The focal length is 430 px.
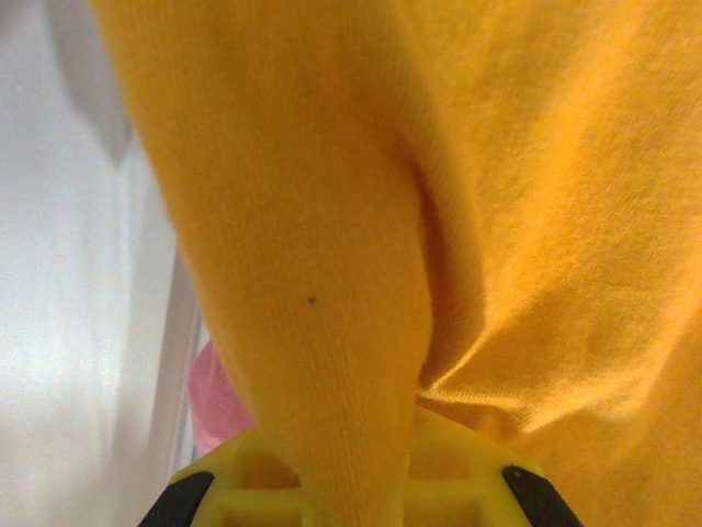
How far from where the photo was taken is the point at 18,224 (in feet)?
0.540

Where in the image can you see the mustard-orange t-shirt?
(330, 220)

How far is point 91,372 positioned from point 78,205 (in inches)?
3.49

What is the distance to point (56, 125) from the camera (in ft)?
0.552

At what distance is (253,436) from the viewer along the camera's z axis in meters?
0.073

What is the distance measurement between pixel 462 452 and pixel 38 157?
0.184 meters

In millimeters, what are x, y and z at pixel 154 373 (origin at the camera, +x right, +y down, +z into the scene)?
(-123, 69, 268)

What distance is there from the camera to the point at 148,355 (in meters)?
0.258

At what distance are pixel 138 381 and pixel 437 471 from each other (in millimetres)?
236

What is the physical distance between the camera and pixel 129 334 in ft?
0.786

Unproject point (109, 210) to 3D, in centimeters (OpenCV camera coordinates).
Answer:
(-11.5, -2.5, 20.4)

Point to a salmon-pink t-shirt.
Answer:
[217,399]

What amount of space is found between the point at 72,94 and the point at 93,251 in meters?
0.070

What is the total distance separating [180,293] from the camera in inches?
10.05

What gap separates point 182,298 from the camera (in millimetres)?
255

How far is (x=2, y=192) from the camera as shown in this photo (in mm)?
156

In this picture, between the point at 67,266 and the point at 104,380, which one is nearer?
the point at 67,266

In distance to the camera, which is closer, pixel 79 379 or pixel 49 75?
pixel 49 75
